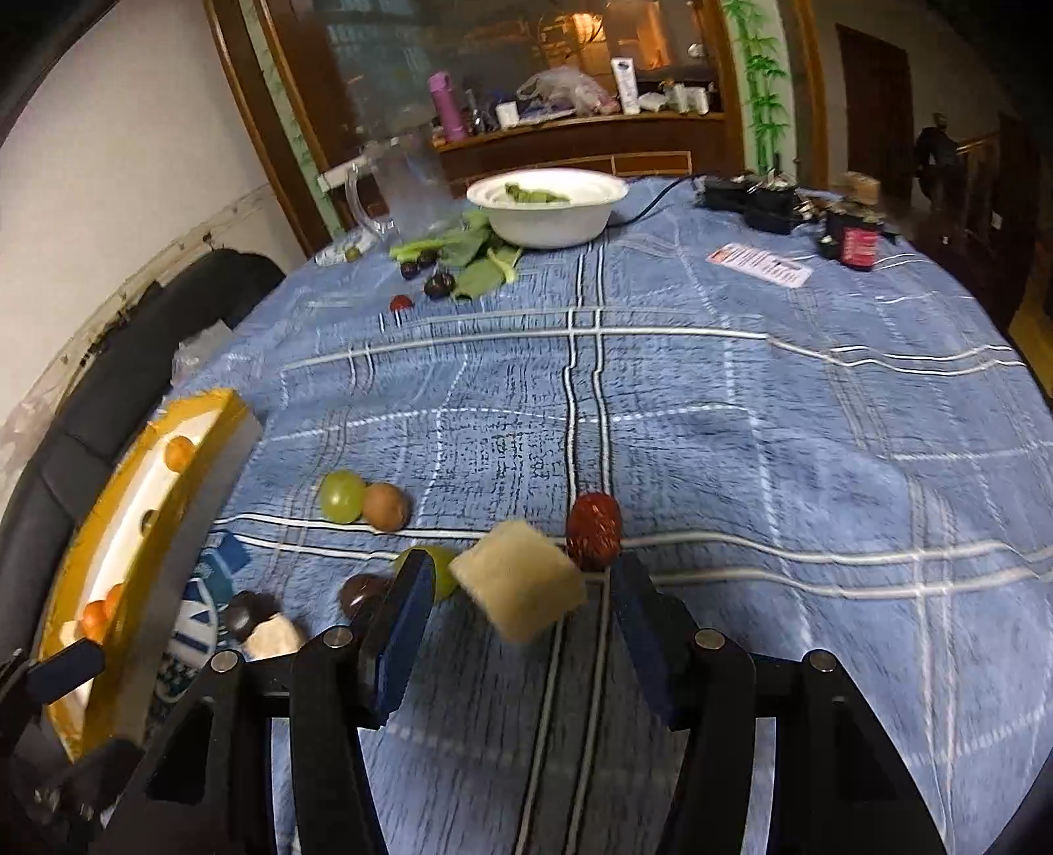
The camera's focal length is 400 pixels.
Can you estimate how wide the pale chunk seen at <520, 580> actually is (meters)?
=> Approximately 0.030 meters.
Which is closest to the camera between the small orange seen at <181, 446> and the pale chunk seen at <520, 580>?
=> The pale chunk.
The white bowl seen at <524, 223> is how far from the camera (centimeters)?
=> Approximately 30.6 centimeters.
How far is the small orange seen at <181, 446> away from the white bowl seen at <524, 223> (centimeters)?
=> Approximately 35.0 centimeters.
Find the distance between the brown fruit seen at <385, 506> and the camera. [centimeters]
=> Approximately 16.6 centimeters.
